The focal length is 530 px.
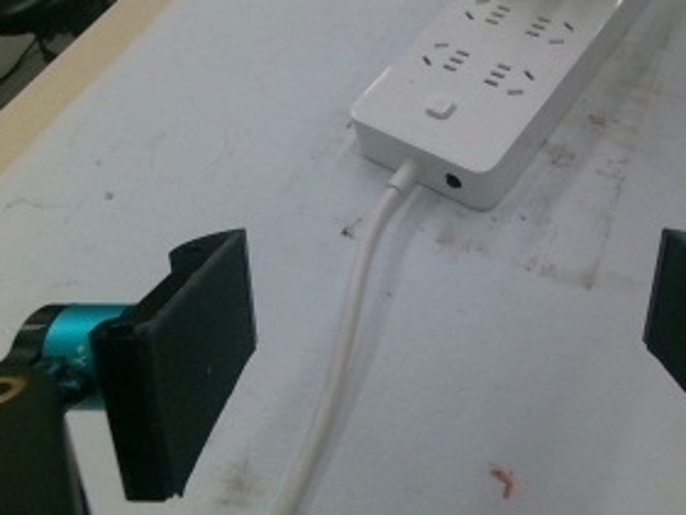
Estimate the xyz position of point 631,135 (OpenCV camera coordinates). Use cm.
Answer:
(14.8, -6.3, 25.6)

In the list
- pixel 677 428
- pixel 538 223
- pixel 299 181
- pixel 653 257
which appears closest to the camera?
pixel 677 428

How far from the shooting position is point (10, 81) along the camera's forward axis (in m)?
1.744

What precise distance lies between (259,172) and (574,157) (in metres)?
0.172

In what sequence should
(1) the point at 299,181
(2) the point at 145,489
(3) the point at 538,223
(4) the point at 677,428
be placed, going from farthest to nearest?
(1) the point at 299,181 > (3) the point at 538,223 > (4) the point at 677,428 > (2) the point at 145,489

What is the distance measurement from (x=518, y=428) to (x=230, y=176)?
8.15 inches

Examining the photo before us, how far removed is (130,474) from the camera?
7.8 centimetres

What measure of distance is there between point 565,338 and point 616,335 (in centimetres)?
2.0

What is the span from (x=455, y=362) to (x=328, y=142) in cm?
15.2

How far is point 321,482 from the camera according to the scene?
0.673ft

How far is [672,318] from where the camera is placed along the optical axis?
9.3 centimetres

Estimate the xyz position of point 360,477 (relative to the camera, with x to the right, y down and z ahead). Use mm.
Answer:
(7, 84, 202)

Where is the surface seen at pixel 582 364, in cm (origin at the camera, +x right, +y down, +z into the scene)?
(9.6, 4.3, 20.2)

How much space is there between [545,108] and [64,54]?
0.393m

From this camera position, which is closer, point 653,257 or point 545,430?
point 545,430

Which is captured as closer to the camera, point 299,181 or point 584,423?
point 584,423

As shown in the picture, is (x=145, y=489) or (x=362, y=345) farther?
(x=362, y=345)

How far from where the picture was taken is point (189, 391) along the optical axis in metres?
0.083

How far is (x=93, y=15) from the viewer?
1088 millimetres

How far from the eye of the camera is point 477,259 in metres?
0.241

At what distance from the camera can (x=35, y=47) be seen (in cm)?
180.9

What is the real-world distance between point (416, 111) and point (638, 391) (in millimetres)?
161

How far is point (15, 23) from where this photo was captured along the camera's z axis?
3.345 ft
